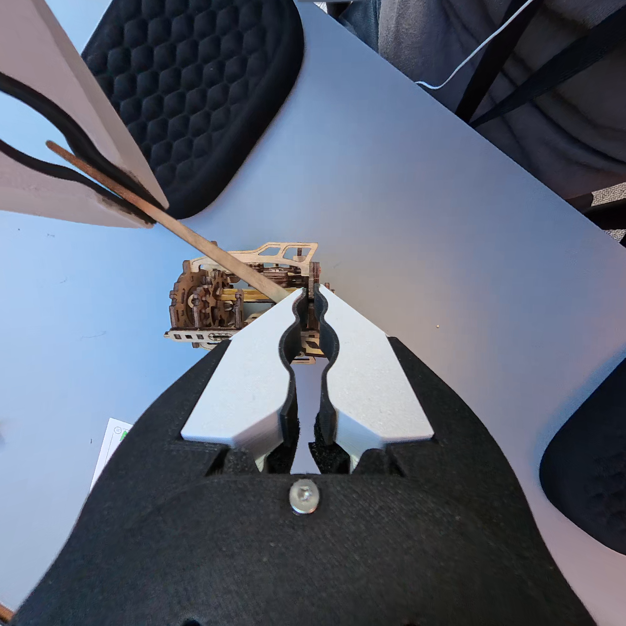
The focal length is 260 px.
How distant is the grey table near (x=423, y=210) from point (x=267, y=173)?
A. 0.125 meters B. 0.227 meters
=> A
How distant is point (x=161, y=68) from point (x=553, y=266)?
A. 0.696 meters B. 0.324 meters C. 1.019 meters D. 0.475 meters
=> B
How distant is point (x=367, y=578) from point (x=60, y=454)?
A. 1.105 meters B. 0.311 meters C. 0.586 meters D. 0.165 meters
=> B
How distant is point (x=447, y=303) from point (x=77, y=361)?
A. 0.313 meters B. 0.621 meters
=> A
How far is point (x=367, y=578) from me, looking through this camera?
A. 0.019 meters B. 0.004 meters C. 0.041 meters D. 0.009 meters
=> C
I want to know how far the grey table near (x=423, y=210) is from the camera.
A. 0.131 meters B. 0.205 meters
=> B
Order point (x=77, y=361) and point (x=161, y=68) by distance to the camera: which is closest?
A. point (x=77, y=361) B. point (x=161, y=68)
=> B
